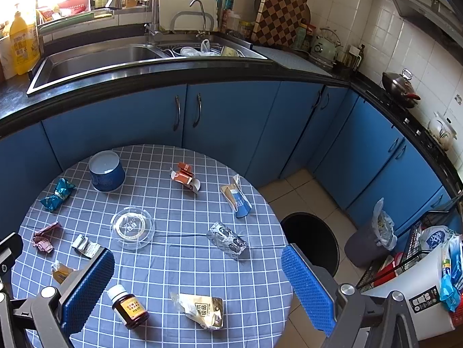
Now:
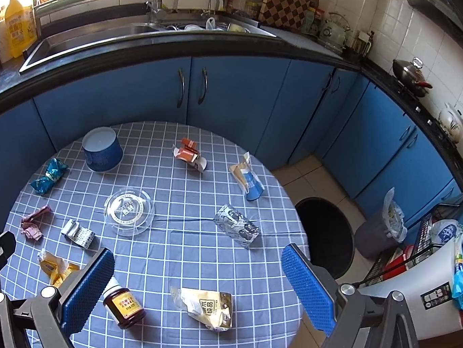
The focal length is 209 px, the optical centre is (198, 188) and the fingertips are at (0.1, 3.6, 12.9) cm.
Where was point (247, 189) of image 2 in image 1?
[236, 207]
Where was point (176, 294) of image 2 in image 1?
[175, 298]
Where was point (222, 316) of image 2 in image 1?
[214, 317]
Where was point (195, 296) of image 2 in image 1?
[191, 300]
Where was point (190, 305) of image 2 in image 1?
[187, 307]
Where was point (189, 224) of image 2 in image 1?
[185, 239]
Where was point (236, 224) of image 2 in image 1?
[226, 239]
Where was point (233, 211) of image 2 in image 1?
[223, 228]
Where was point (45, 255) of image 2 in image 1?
[58, 266]
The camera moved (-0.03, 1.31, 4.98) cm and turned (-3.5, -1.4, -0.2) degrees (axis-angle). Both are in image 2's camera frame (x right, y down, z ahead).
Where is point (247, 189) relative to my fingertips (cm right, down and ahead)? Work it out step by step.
Same point in image 1: (236, 207)
Lens distortion: small
With the camera's turn undone = (236, 207) rotated by (3.5, 1.4, 0.2) degrees = (241, 194)
Disparity in x = 241 - 247 = -6 px, too small to triangulate
Depth by eye ≈ 35.6 cm
Right of the camera = (x - centre x) · depth / focal length = (247 - 198) · 35.6 / 209 = 8.3 cm
Down from the camera = (y - centre y) · depth / focal length = (189 - 188) · 35.6 / 209 = 0.2 cm
Offset = (right, down, depth) - fingertips = (8.3, 0.2, 35.6) - (0.1, 3.6, 12.9) = (8.2, -3.4, 22.7) cm
Would closing now pinch that exact spot? no
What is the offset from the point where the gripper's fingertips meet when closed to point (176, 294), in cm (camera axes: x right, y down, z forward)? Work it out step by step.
Same point in image 1: (175, 298)
Lens distortion: too large to triangulate
Depth by eye ≈ 24.3 cm
Right of the camera ≈ -2.8 cm
Down from the camera ≈ 13.6 cm
Offset = (right, down, depth) - fingertips = (-2.8, 13.6, 24.3) - (0.1, 3.6, 12.9) = (-2.9, 10.0, 11.4) cm
Would closing now pinch that exact spot? no
